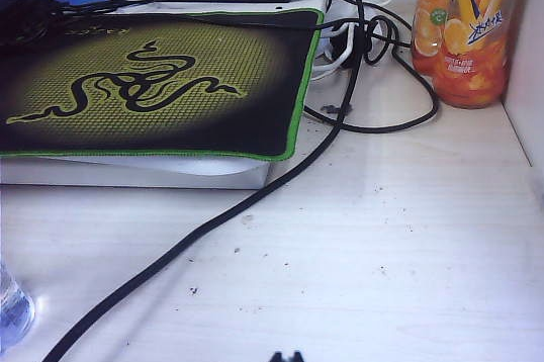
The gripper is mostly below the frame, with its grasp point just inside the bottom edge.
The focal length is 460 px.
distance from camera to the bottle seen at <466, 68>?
40.8 centimetres.
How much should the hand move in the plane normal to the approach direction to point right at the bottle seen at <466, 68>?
Right: 12.3 centimetres, down: 5.2 centimetres.
